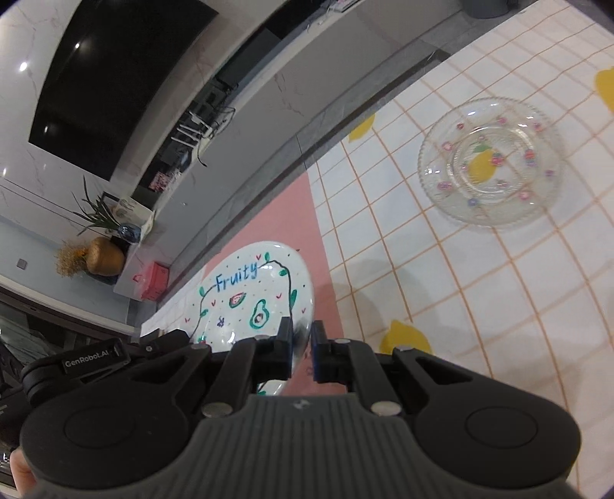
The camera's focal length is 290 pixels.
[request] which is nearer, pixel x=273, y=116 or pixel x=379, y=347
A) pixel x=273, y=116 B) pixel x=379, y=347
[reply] B
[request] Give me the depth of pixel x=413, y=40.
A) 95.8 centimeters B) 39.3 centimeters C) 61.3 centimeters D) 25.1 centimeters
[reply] A
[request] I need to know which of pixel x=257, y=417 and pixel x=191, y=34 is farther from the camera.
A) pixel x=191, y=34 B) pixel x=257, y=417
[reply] A
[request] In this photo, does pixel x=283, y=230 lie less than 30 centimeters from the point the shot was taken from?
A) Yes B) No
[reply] B
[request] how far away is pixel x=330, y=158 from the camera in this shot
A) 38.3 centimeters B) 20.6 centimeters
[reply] A
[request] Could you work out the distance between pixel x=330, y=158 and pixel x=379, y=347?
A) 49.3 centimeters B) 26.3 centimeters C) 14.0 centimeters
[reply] B
